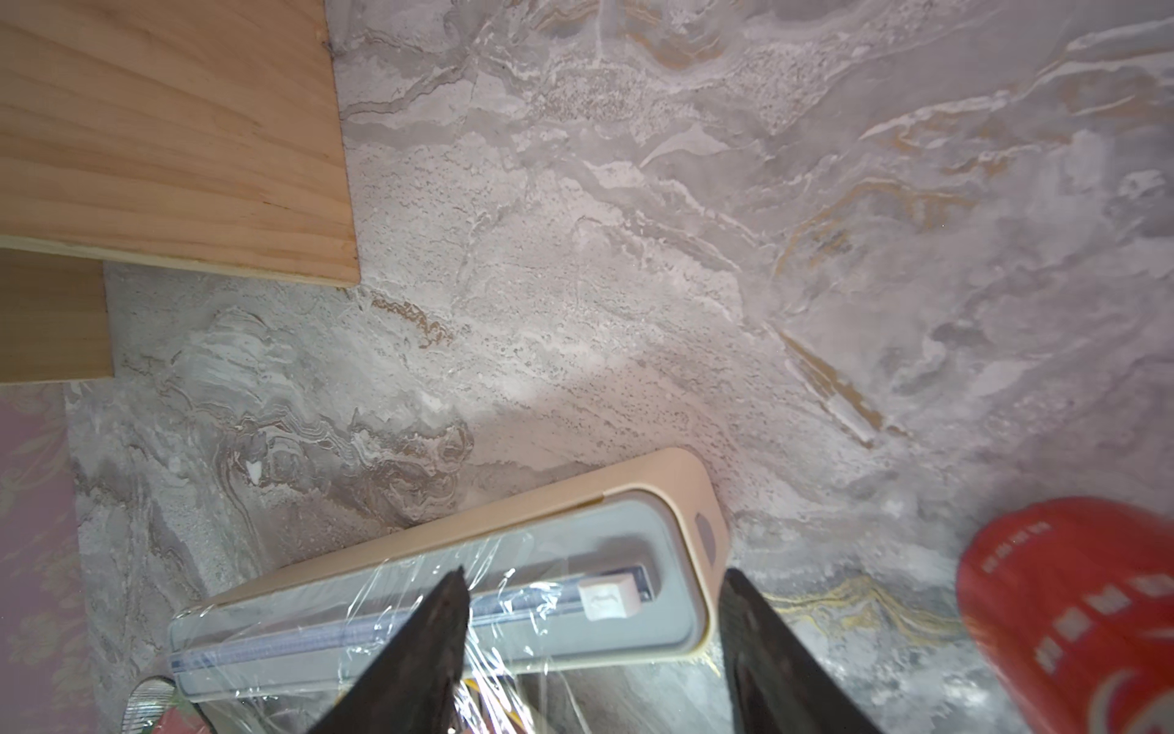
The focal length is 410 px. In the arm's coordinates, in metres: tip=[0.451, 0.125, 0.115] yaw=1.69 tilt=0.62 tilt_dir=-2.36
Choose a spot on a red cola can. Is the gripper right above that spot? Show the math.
Red cola can: at (1066, 572)
Spot straight below the gripper: (641, 530)
Offset right in the picture ~ 0.107 m
Offset up in the picture ~ 0.001 m
Picture right, in the arm's axes = (cos(yaw), sin(yaw)) = (cos(1.69), sin(1.69)) = (-0.119, 0.993)
Picture up, in the arm's axes = (-sin(yaw), cos(yaw)) = (-0.993, -0.119)
Move = offset right * picture right + offset up * picture up = 0.107 * (-0.119, 0.993) + 0.001 * (-0.993, -0.119) = (-0.014, 0.106) m
Goal = tip + move = (0.451, 0.125) + (-0.014, 0.106) = (0.437, 0.231) m
Distance to move = sqrt((-0.014)**2 + 0.106**2) = 0.107 m
Lined up (within 0.02 m)? 0.107 >= 0.02, so no
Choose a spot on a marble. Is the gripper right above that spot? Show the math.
Marble: at (789, 238)
Spot straight below the gripper: (641, 530)
Offset right in the picture ~ 0.045 m
Offset up in the picture ~ 0.098 m
Picture right, in the arm's axes = (cos(yaw), sin(yaw)) = (cos(1.69), sin(1.69)) = (-0.119, 0.993)
Picture up, in the arm's axes = (-sin(yaw), cos(yaw)) = (-0.993, -0.119)
Move = offset right * picture right + offset up * picture up = 0.045 * (-0.119, 0.993) + 0.098 * (-0.993, -0.119) = (-0.103, 0.033) m
Goal = tip + move = (0.451, 0.125) + (-0.103, 0.033) = (0.348, 0.158) m
Distance to move = sqrt((-0.103)**2 + 0.033**2) = 0.108 m
Lined up (within 0.02 m)? 0.108 >= 0.02, so no
